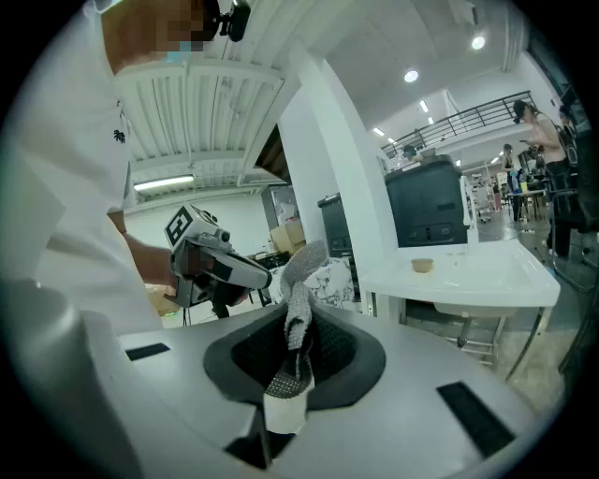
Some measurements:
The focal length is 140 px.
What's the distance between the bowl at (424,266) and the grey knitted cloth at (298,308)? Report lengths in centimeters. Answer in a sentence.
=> Measured point to point, the bowl at (424,266) and the grey knitted cloth at (298,308) are 73.0 cm apart.
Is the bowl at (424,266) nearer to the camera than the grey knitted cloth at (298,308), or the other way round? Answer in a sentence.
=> Depth-wise, of the grey knitted cloth at (298,308) and the bowl at (424,266), the nearer is the grey knitted cloth.
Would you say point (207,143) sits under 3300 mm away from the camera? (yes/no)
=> Yes.
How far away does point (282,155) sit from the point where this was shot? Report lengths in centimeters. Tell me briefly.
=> Point (282,155) has a depth from the camera of 264.6 cm.
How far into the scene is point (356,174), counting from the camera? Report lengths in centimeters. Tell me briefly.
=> The range from the camera to point (356,174) is 73.7 cm.
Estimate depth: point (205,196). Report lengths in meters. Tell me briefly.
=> Along the camera's viewing axis, point (205,196) is 3.021 m out.
